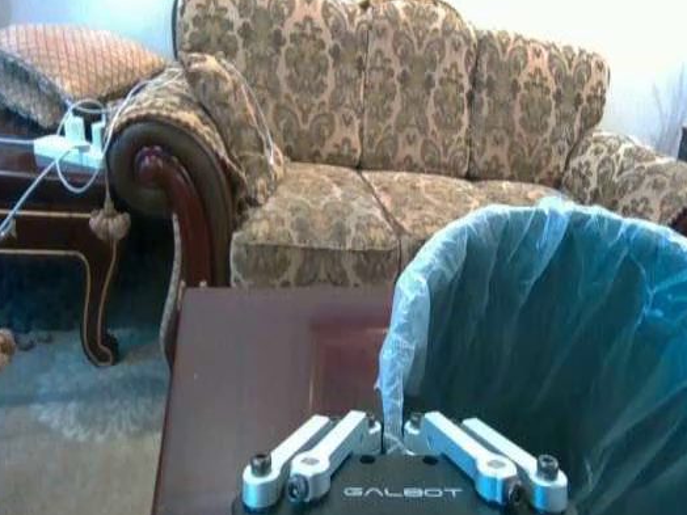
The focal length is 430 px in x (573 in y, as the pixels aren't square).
Please give distance of the spot at (376, 41) from the spot at (85, 43). Use feet. Leave out the unit.
3.5
Please give distance of the spot at (379, 25) from the spot at (193, 494). Use feet. Leave out the unit.
5.3
Please give distance of the spot at (577, 9) from the spot at (329, 366). Use feet. Leave out the unit.
7.5
Which is the far one, the spot at (85, 43) or the spot at (577, 9)?
spot at (577, 9)
hey which is further back, the spot at (379, 25) or the spot at (329, 366)
spot at (379, 25)
What depth does the camera see the spot at (376, 41) at (feet)? Leave out the unit.
5.8
